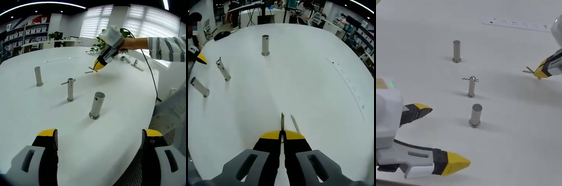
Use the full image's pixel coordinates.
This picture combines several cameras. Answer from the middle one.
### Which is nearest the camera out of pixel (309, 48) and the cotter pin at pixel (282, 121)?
the cotter pin at pixel (282, 121)

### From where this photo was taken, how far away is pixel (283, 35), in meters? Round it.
~0.33 meters

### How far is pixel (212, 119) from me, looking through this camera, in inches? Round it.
~5 inches

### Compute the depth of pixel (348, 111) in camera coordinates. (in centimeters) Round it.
~18 centimeters

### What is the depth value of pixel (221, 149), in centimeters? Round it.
~11 centimeters

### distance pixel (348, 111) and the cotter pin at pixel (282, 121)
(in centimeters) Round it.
~21 centimeters

